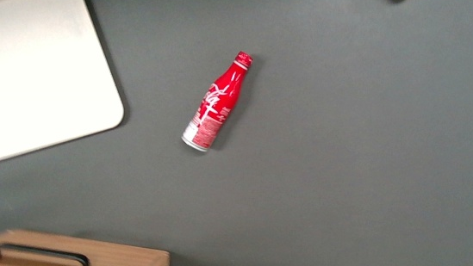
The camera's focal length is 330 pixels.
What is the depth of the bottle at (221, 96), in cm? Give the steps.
Physical size ≈ 18.8 cm
Endpoints: (191, 147), (247, 54)
Size in the image = sqrt((247 - 191)^2 + (147 - 54)^2) = 109 px
Distance = focal length * physical size / size in the image = 330 * 18.8 / 109 = 56.9 cm
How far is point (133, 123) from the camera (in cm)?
63.5
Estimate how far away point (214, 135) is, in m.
0.601
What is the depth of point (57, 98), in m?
0.627
